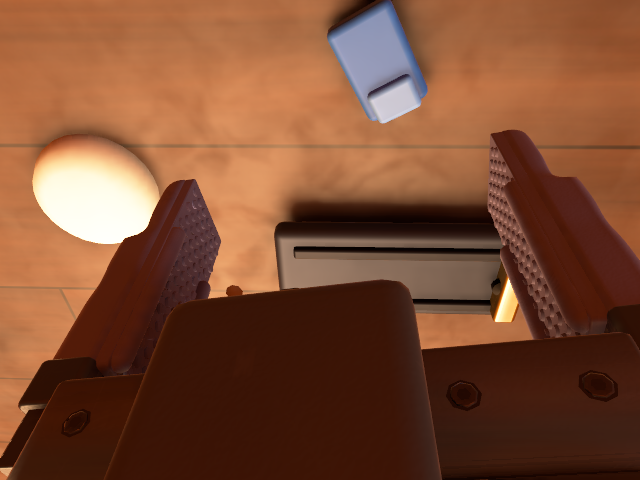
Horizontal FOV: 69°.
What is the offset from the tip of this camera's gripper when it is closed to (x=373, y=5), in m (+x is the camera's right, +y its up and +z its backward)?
(0.017, 0.092, -0.057)

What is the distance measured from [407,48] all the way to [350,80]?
1.23 inches

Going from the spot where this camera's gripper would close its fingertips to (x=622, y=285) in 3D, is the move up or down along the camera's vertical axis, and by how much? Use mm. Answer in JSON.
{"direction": "down", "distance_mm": 25}

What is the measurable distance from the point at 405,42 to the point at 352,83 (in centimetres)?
3.2

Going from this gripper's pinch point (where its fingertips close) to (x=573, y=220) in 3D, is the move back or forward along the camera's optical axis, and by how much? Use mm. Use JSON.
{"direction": "back", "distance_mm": 54}

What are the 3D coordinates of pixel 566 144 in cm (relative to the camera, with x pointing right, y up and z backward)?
(14.0, 5.4, -26.4)

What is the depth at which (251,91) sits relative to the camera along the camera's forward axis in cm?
25.2

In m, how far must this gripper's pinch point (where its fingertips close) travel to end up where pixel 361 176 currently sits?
0.129

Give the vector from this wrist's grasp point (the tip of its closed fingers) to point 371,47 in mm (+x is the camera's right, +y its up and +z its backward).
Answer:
(17, 76, -66)

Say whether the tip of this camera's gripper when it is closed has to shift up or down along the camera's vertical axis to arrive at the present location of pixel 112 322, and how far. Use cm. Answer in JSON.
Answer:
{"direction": "down", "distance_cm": 3.5}

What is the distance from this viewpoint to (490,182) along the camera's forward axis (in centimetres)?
14.8

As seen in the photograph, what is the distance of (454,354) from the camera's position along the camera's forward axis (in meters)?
0.071

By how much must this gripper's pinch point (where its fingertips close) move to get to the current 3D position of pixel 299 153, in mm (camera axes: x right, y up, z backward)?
(-20, 35, -117)

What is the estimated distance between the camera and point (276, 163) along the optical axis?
280mm

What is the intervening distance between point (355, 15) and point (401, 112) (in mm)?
51

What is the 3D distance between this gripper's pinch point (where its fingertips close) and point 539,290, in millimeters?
70

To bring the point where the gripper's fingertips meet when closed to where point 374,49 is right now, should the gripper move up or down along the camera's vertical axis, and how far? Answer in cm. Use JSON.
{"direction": "up", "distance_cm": 7.6}

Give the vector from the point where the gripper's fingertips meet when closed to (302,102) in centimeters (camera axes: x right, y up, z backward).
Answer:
(-1.7, 5.9, -9.8)

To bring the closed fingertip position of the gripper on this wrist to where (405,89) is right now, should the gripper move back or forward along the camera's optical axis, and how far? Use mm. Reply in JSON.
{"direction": "forward", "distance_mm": 73}

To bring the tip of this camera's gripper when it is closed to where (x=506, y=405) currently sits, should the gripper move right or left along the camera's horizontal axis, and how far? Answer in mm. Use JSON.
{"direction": "right", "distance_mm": 18}
